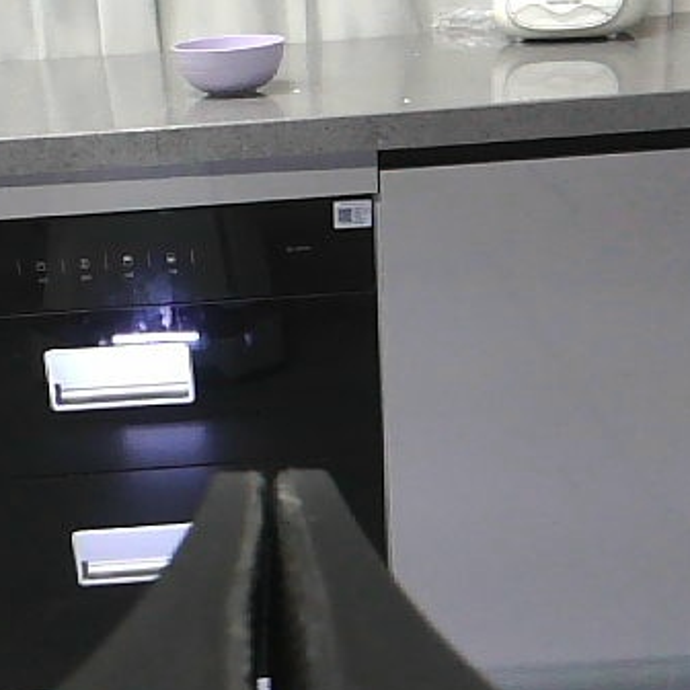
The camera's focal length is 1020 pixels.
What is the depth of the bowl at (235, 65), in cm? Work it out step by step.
Physical size ≈ 11.5 cm
Edge pixels: (177, 65), (278, 65)
Size in pixels = 278 - 177 = 101 px
Distance from the camera = focal length · physical size / size in pixels = 1020 · 11.5 / 101 = 116.1 cm
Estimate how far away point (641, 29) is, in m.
1.456
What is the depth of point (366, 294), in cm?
112.5
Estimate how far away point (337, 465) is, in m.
1.204
